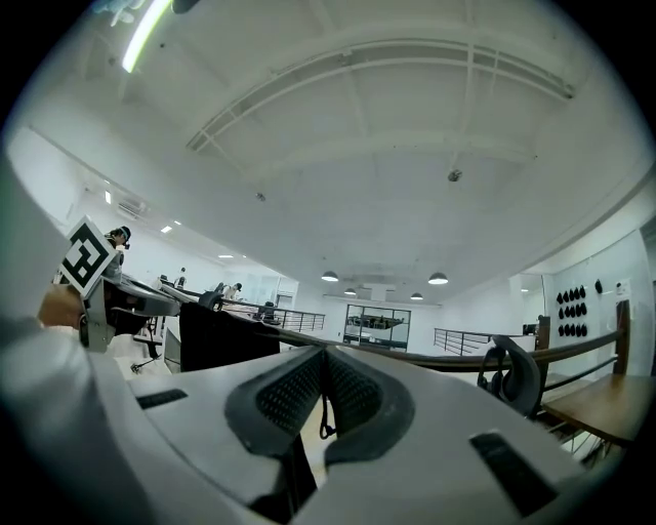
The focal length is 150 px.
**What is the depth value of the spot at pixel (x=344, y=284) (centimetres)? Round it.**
681 centimetres.

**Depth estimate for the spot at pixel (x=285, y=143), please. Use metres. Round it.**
2.02 metres.

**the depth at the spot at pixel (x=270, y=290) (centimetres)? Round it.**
581 centimetres.

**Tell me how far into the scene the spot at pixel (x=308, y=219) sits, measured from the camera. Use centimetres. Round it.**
370 centimetres.

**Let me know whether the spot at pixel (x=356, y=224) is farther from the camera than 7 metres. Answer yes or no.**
No.

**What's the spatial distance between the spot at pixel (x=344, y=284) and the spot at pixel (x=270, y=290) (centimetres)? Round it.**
319 centimetres.

